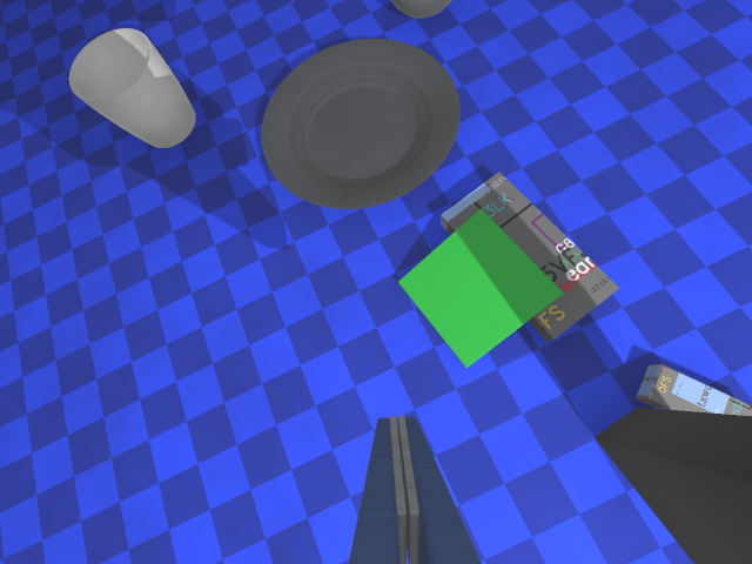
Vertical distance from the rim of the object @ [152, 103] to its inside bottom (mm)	59 millimetres
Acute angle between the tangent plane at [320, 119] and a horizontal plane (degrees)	1 degree
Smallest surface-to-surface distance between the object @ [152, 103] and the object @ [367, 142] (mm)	73 millimetres
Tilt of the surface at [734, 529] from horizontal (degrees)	90 degrees
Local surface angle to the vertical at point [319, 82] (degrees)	65 degrees
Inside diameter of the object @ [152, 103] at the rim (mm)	65 millimetres
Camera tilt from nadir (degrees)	18 degrees
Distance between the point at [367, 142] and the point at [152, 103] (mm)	168 millimetres
